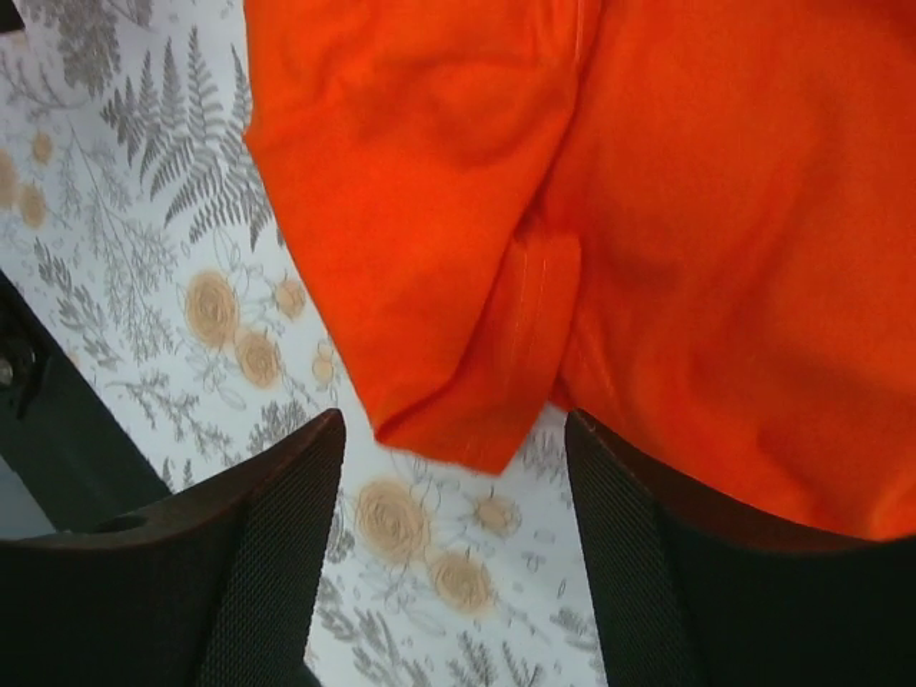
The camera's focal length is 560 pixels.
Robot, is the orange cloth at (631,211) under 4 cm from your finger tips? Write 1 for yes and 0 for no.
0
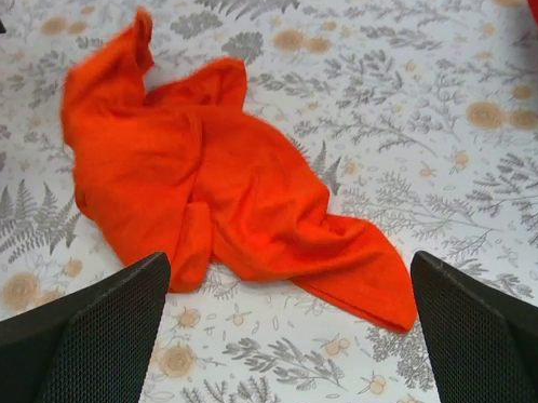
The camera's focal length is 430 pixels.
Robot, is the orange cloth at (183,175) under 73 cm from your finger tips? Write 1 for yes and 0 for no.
1
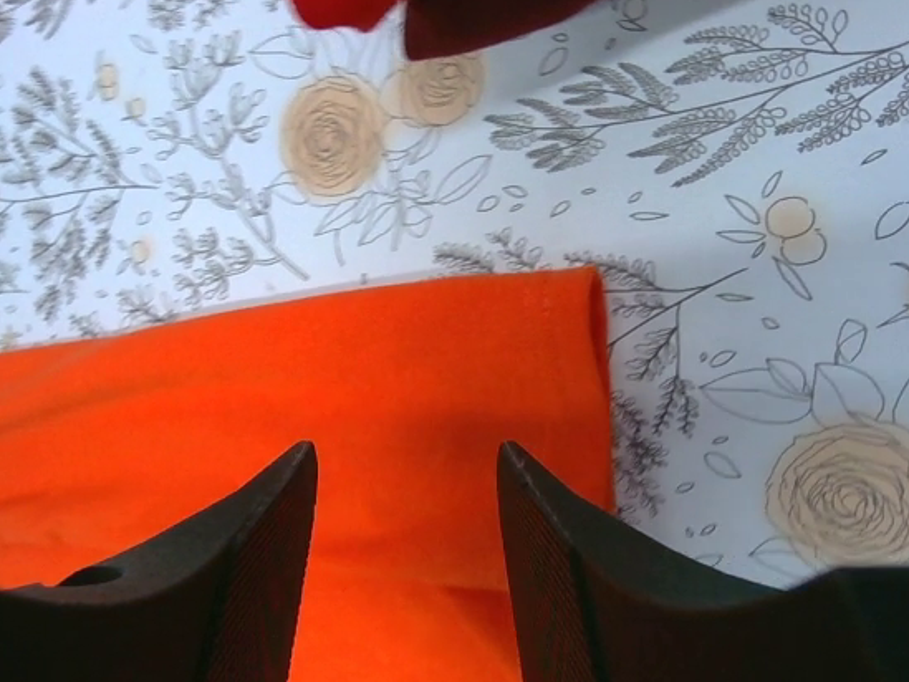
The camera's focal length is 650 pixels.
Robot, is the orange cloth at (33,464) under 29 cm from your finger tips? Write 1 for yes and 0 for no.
1
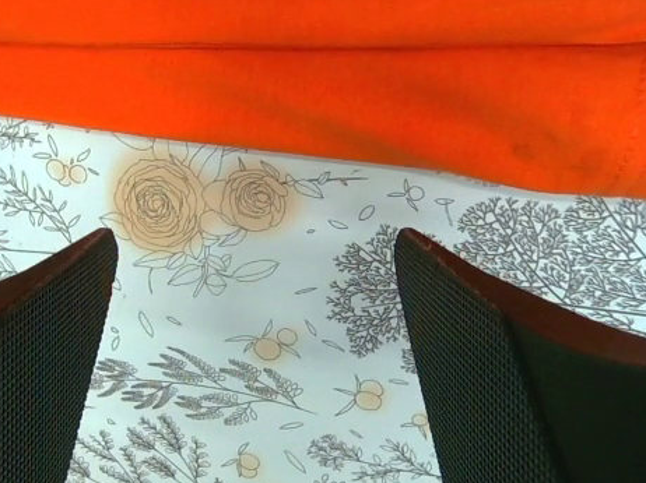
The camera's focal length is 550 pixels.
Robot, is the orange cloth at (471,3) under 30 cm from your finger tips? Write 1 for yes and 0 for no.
1
